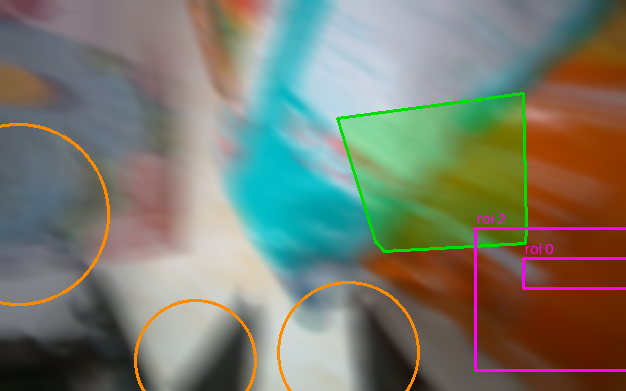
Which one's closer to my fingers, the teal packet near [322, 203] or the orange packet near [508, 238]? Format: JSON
{"result": "teal packet"}
